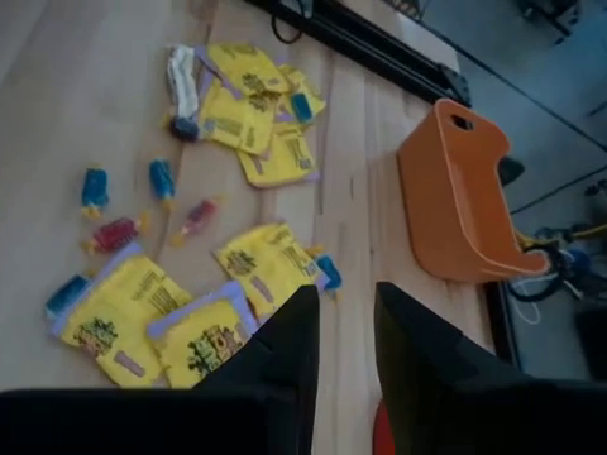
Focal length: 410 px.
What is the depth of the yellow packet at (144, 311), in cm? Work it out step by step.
Real span: about 7.2 cm
Edge pixels: (97, 363), (173, 282)
Apparent span = sqrt((173 - 97)^2 + (363 - 282)^2) = 111 px
Depth = focal length * real span / apparent span = 410 * 7.2 / 111 = 26.6 cm
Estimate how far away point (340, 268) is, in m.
0.400
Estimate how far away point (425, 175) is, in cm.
45.5
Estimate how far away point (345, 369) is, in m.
0.358
